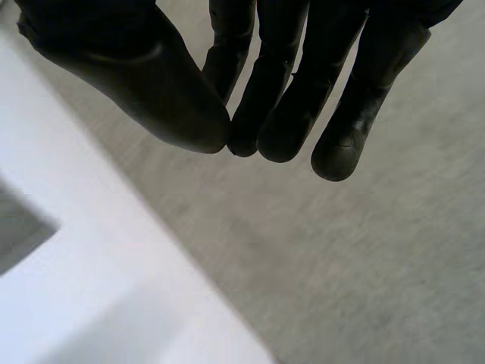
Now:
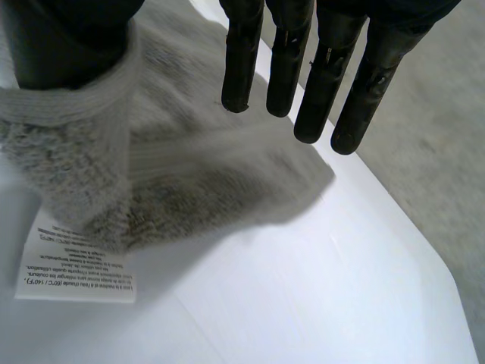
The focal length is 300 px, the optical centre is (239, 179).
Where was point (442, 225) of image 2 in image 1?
[266, 326]
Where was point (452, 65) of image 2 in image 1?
[253, 207]
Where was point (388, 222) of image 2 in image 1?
[207, 335]
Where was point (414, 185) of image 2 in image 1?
[243, 294]
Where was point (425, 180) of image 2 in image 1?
[249, 290]
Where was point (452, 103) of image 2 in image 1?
[257, 233]
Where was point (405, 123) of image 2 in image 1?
[230, 247]
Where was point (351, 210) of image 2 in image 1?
[157, 336]
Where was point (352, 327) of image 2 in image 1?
out of view
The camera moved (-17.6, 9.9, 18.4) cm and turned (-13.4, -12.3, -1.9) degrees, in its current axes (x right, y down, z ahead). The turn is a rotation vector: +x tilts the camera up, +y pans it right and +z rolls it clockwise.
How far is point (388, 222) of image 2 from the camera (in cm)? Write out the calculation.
In image 1: (207, 335)
Lens distortion: small
Corrected for the turn = (207, 335) rotated by (13.4, 12.3, 1.9) degrees = (268, 254)
Parallax in x = 268 - 388 = -120 px
Pixels from centre = 268 - 239 = 29 px
Depth = (focal length * move right - pixels from centre * move ahead) / parallax = (300 * (-17.6) - 29 * 18.4) / (-120) = (-5280 - 533.6) / (-120) = -5813.6 / (-120) = 48.4 cm
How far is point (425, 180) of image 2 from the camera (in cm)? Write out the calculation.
In image 1: (249, 290)
Lens distortion: small
Corrected for the turn = (249, 290) rotated by (13.4, 12.3, 1.9) degrees = (310, 218)
Parallax in x = 310 - 425 = -115 px
Pixels from centre = 310 - 239 = 71 px
Depth = (focal length * move right - pixels from centre * move ahead) / parallax = (300 * (-17.6) - 71 * 18.4) / (-115) = (-5280 - 1306.4) / (-115) = -6586.4 / (-115) = 57.3 cm
